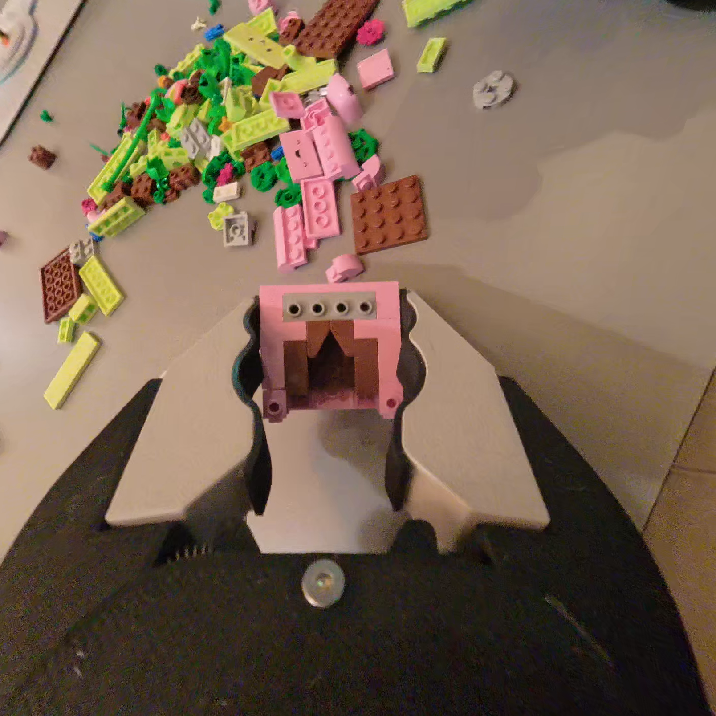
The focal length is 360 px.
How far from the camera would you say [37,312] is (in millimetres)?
235

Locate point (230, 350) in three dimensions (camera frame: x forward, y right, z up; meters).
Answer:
(0.101, -0.037, 0.003)

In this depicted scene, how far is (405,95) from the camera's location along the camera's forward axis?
6.84 inches

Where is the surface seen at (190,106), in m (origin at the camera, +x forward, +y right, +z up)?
(0.199, -0.100, 0.151)

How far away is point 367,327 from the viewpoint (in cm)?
12.5

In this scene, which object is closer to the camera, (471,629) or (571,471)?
(471,629)

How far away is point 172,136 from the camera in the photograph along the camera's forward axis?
0.207 meters

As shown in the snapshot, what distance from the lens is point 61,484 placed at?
64 mm

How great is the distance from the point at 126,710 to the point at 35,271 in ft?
1.023

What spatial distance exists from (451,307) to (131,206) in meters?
0.201

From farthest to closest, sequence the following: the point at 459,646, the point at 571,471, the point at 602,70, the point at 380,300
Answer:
1. the point at 602,70
2. the point at 380,300
3. the point at 571,471
4. the point at 459,646

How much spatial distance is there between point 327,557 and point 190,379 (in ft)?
0.188

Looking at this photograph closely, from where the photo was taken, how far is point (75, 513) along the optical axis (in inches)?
2.38

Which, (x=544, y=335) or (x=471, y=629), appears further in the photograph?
(x=544, y=335)

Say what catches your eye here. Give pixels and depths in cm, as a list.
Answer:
- grey table [574, 234]: 13.9 cm
- brown square plate [388, 214]: 16.2 cm

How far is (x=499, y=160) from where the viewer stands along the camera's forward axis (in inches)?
6.03

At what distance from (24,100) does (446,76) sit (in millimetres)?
393

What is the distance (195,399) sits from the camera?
0.275 feet
